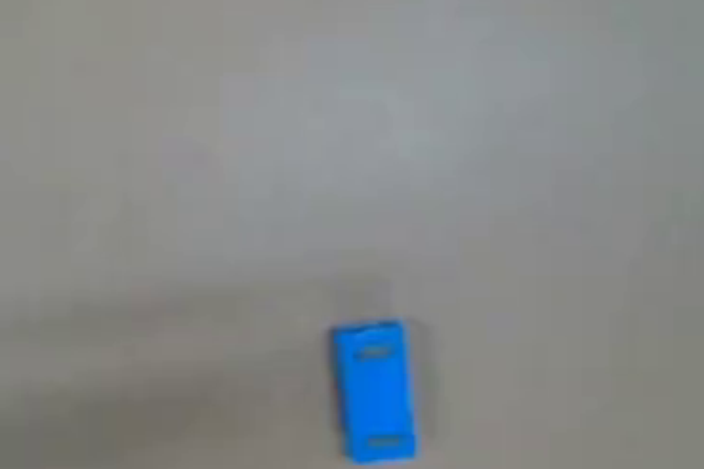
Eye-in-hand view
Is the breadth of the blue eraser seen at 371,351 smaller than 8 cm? Yes.
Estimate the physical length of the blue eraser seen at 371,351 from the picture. The actual length of the blue eraser seen at 371,351 is close to 10.9 cm.
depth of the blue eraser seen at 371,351 Seen from the camera, the blue eraser seen at 371,351 lies at a depth of 58.1 cm.
